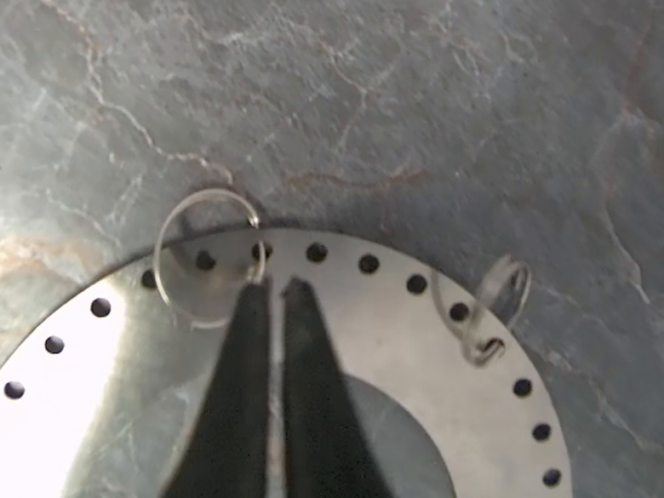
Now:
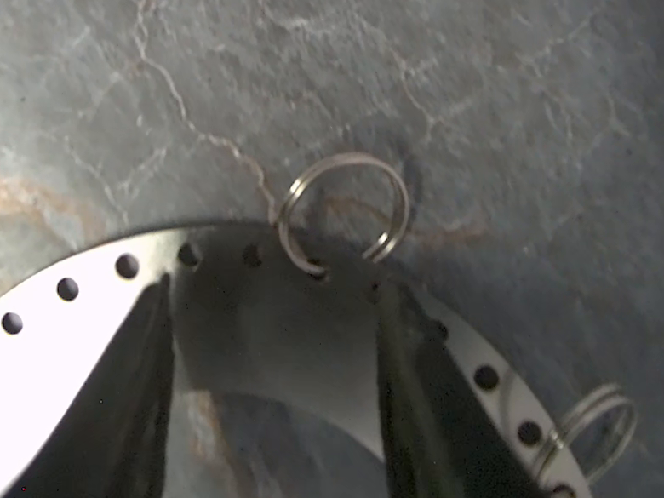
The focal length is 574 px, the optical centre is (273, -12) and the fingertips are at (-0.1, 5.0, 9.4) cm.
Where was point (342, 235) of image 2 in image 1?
[307, 205]
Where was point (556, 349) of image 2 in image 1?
[493, 245]
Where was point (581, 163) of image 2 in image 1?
[489, 93]
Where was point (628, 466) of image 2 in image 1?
[560, 314]
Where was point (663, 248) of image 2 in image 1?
[562, 143]
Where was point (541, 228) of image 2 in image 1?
[467, 154]
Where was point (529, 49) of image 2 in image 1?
[433, 11]
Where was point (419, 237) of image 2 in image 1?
[370, 188]
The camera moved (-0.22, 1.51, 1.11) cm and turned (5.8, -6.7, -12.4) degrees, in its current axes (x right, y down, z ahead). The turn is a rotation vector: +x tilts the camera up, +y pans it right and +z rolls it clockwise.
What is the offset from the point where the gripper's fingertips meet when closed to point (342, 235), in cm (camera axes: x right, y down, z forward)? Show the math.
In image 1: (307, 205)
Lens distortion: small
With the camera's turn undone = (307, 205) rotated by (-5.8, 6.7, 12.4) degrees = (321, 286)
Parallax in y = 286 − 235 = 51 px
Pixels from centre = 286 − (-12) = 298 px
Depth = (focal length × move down − pixels from centre × move ahead) ÷ parallax = (574 × 1.51 − 298 × 1.11) ÷ 51 = (866.74 − 330.78) ÷ 51 = 535.96 ÷ 51 = 10.5 cm
Right of the camera ≈ 1.3 cm
Down from the camera ≈ 4.2 cm
From the fingertips = (right, down, depth) − fingertips = (1.3, 4.2, 10.5) − (-0.1, 5.0, 9.4) = (1.4, -0.8, 1.1) cm
Between the fingers? maybe
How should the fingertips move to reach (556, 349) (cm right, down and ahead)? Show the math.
In image 1: (493, 245)
Lens distortion: small, but non-square pixels can throw off triangulation
Depth by eye ≈ 10.5 cm
Right of the camera ≈ 5.2 cm
Down from the camera ≈ 6.2 cm
From the fingertips = (right, down, depth) − fingertips = (5.2, 6.2, 10.5) − (-0.1, 5.0, 9.4) = (5.3, 1.2, 1.1) cm
Between the fingers? no
